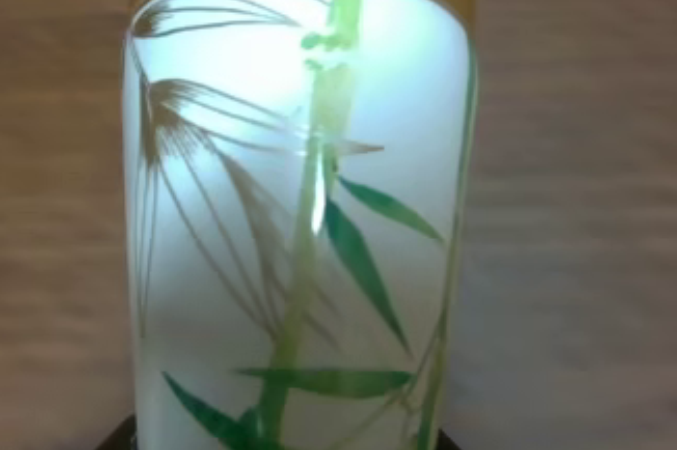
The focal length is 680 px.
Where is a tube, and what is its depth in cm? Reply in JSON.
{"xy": [300, 81], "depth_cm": 6.7}
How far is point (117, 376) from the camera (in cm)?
11.8
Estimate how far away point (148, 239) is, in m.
0.072
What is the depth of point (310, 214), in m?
0.066
